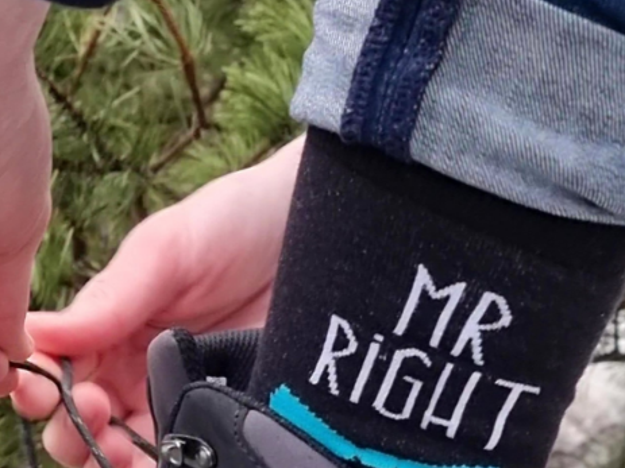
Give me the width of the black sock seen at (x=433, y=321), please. 3.9 inches.
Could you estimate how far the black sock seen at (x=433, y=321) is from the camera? 23.0 inches.
